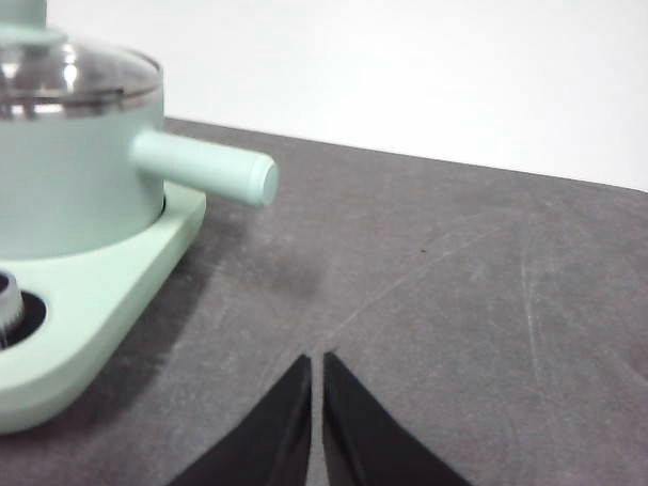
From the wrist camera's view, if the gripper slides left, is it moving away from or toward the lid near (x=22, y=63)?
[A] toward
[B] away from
[A]
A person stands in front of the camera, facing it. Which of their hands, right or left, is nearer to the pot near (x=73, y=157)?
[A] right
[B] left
[A]
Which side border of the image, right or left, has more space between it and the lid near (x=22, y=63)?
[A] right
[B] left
[A]
